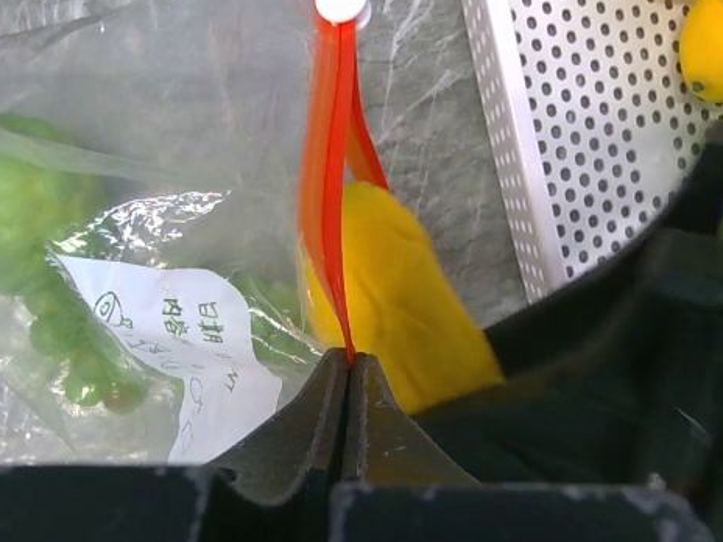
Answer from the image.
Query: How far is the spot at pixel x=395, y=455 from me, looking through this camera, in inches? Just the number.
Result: 3.3
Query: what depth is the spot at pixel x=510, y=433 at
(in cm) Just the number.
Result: 16.0
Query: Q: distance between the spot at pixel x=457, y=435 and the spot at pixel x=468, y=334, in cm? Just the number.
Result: 3.5
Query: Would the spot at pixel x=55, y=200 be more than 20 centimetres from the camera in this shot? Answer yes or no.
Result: yes
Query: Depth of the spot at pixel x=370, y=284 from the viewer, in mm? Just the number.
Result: 181
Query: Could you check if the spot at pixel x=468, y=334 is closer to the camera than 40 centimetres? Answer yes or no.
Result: yes
